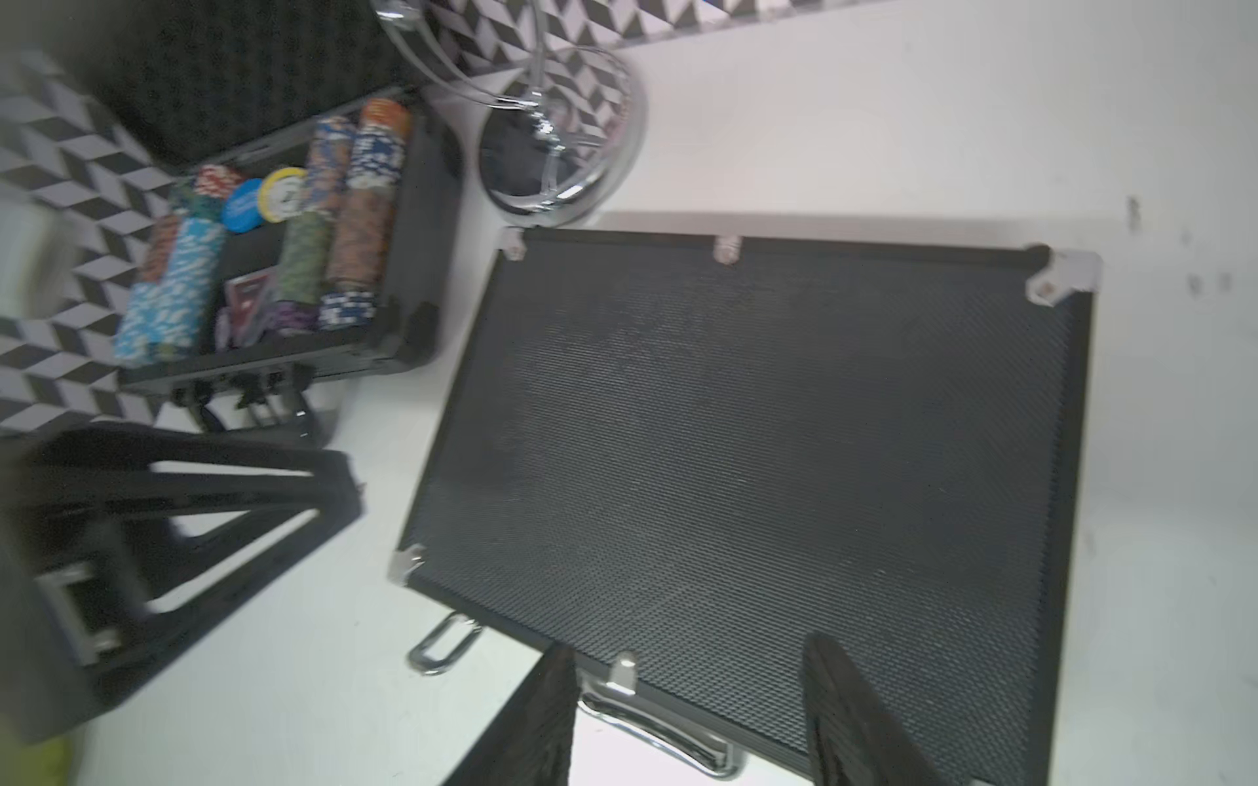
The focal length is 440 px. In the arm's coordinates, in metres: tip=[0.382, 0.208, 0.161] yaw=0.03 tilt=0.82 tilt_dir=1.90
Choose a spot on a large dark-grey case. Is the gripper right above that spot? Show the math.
Large dark-grey case: pixel (740, 456)
Going straight down, the gripper lands at: (727, 606)
Offset right in the image: about 0.010 m
Offset up in the image: about 0.062 m
Image right, in the arm's axes = (cos(yaw), sin(yaw)) = (cos(0.03), sin(0.03)) = (1.000, 0.030)
Image up, in the arm's axes = (-sin(yaw), cos(yaw)) = (-0.030, 1.000)
Move = offset right * image right + offset up * image up = 0.010 * (1.000, 0.030) + 0.062 * (-0.030, 1.000) = (0.008, 0.062) m
Target = tip + move = (0.382, 0.208) + (0.008, 0.062) = (0.390, 0.270) m
Length of the move = sqrt(0.008^2 + 0.062^2) = 0.063 m
Lined up (within 0.02 m)? 0.063 >= 0.02, so no
